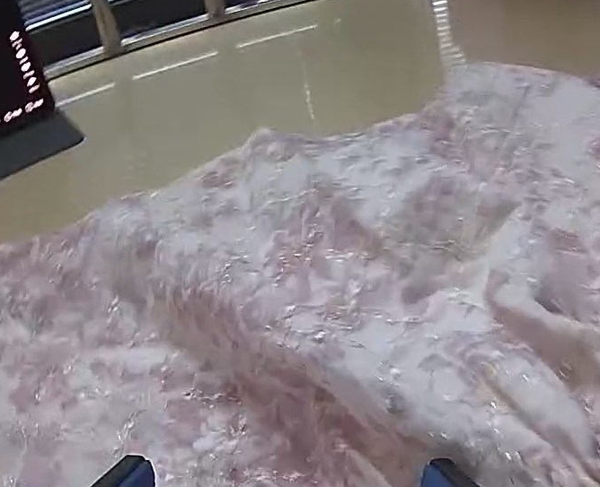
Depth estimate for the surface at (331, 192), please. Tell me briefly. Answer: Roughly 31.4 cm from the viewpoint.
Which is at a greater distance from the camera, the surface at (48, 386) or the surface at (364, 221)? Tell me briefly. Answer: The surface at (364, 221) is the more distant one.
What's the distance from my viewpoint to the surface at (251, 56)? Tell me briefly. Answer: Roughly 63.2 cm from the viewpoint.
Work out whether the surface at (4, 360) or the surface at (22, 165) is the more distant one. Tell me briefly. Answer: I think the surface at (22, 165).
